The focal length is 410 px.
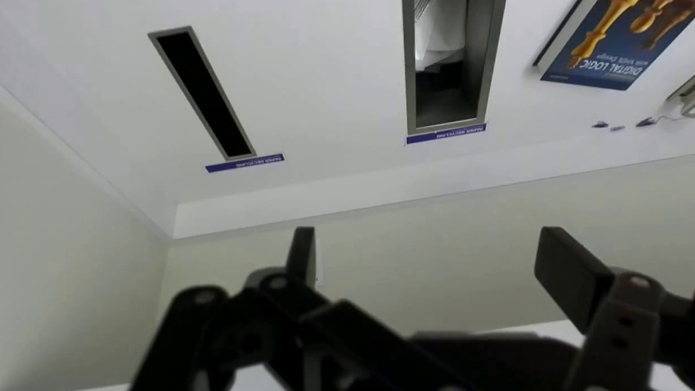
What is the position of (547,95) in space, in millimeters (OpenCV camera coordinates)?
(403, -201, 833)

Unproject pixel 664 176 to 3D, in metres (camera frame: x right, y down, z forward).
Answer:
(0.696, -0.041, 0.904)

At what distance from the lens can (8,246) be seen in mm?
556

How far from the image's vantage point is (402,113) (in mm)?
839

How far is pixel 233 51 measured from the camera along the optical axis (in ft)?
2.24

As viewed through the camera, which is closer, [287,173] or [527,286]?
[527,286]

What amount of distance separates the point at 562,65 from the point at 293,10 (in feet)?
1.54

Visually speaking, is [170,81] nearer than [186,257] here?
Yes

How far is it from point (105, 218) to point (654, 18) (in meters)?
1.00

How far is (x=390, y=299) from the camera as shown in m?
0.85

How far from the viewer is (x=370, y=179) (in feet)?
3.25

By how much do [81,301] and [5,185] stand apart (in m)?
0.22

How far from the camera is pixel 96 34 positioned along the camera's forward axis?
0.63 metres

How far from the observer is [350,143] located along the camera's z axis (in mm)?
900

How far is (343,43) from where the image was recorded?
688 mm

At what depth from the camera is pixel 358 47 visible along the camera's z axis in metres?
0.70

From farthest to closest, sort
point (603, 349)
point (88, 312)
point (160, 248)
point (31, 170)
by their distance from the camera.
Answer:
point (160, 248), point (88, 312), point (31, 170), point (603, 349)

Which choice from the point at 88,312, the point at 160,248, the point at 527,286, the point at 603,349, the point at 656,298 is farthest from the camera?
the point at 160,248

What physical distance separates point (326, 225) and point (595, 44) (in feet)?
2.07

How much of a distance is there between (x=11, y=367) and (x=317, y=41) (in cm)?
63.1

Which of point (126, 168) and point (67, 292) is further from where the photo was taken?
point (126, 168)

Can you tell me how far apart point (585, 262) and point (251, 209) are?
925 millimetres

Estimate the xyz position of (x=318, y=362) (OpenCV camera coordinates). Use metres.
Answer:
(-0.007, 0.039, 0.096)
